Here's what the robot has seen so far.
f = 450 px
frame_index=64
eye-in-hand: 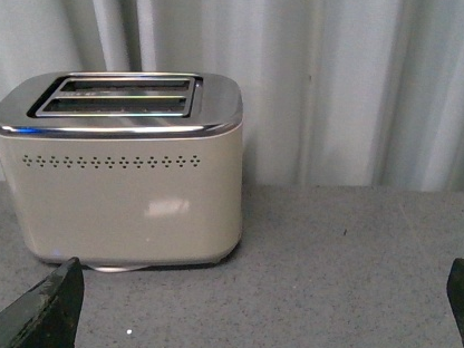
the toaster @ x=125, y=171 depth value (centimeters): 42.1
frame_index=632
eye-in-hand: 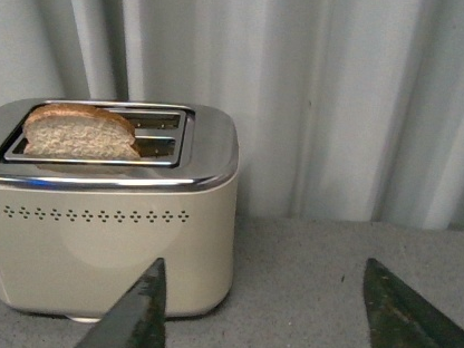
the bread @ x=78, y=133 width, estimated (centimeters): 4.5
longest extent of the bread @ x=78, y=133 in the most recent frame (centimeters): 9.0
